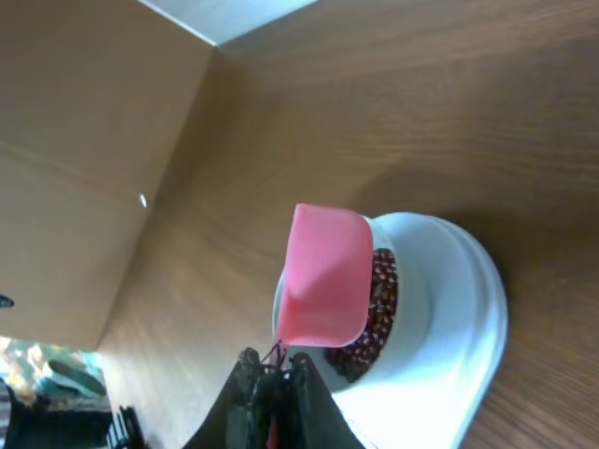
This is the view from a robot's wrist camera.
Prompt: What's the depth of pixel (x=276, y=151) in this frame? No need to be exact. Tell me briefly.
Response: It's about 23 inches away.

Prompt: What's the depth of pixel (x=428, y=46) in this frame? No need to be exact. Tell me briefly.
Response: It's about 16 inches away.

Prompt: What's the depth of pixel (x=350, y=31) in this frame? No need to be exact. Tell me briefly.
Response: It's about 21 inches away.

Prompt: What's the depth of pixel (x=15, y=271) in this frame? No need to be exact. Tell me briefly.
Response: It's about 34 inches away.

